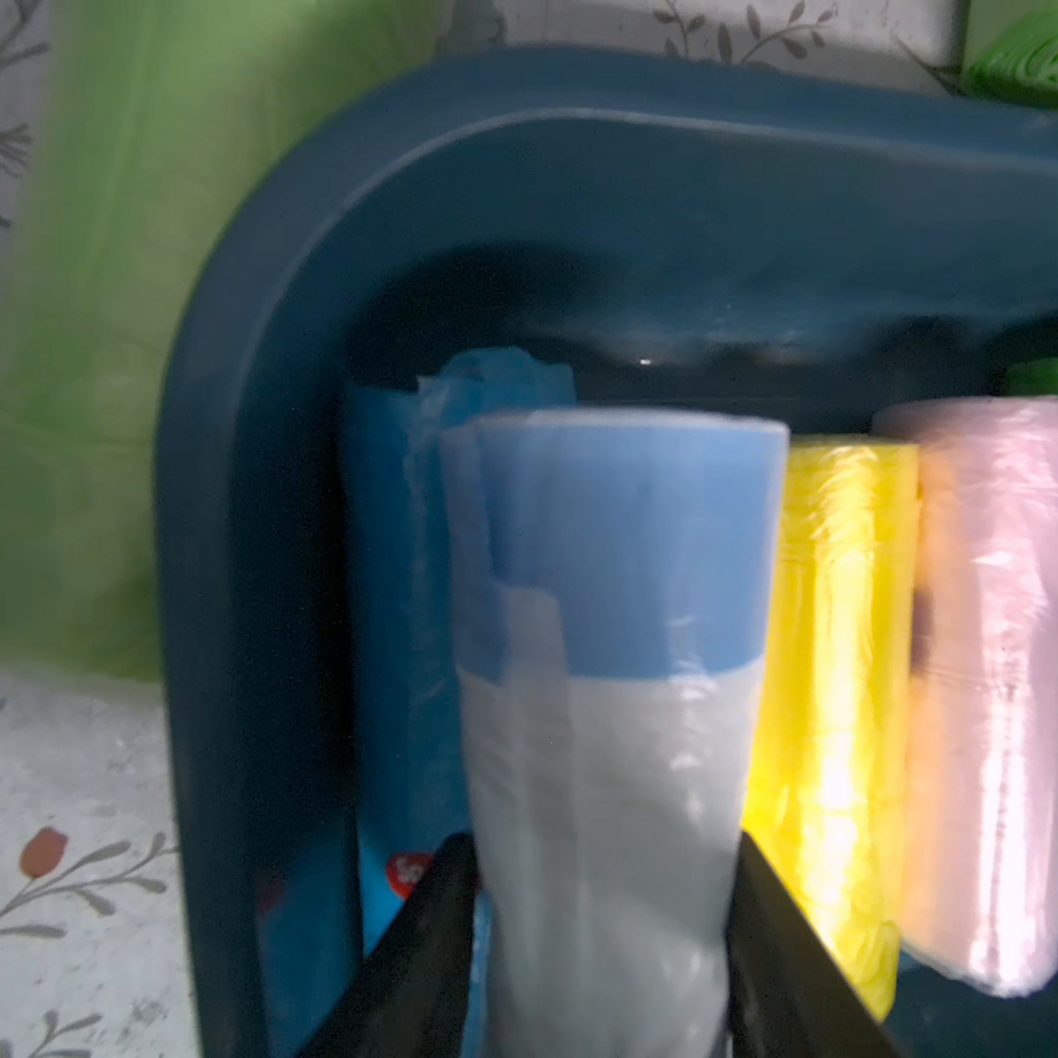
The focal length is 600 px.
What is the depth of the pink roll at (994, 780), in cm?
12.9
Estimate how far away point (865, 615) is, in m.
0.127
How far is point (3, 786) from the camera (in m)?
0.125
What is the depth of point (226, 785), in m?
0.069
